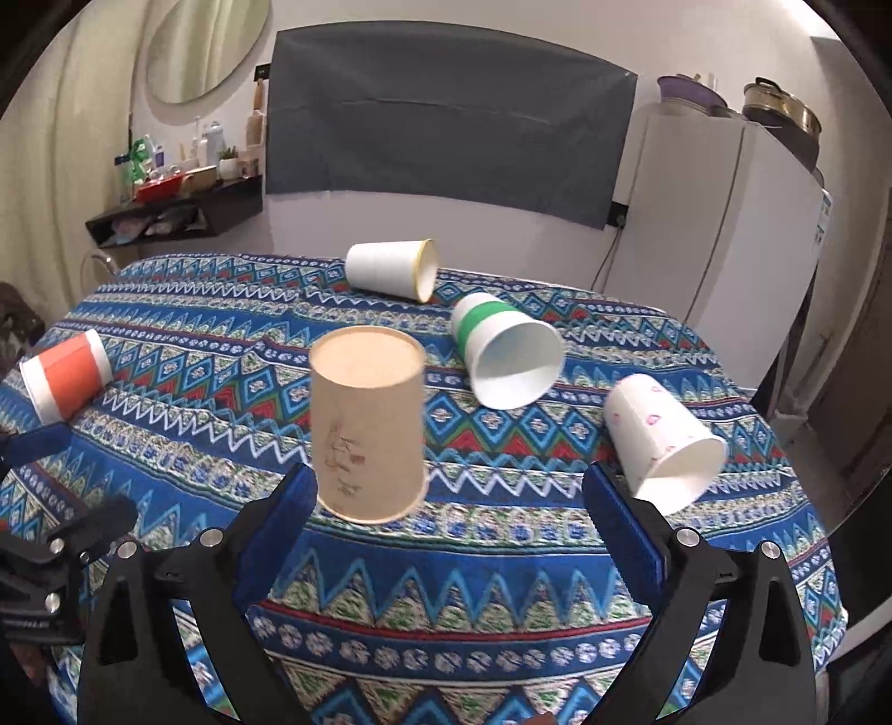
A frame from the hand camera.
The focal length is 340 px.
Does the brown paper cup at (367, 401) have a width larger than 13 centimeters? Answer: no
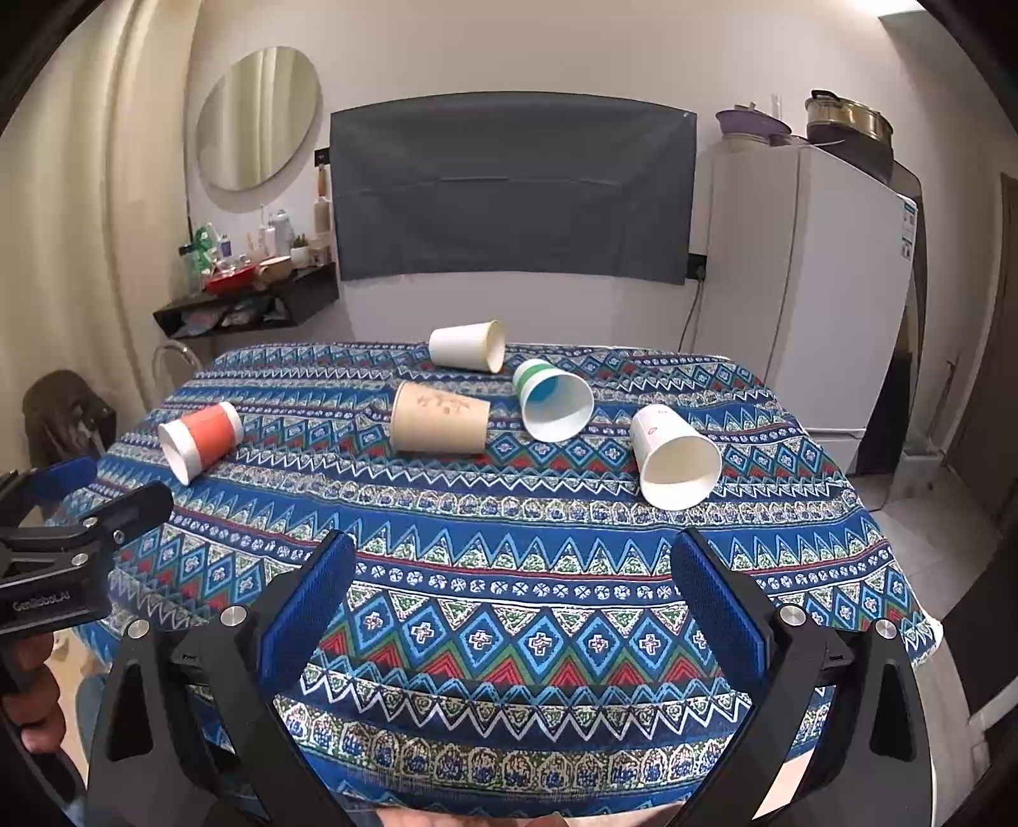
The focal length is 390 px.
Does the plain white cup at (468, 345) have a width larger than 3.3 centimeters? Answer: yes
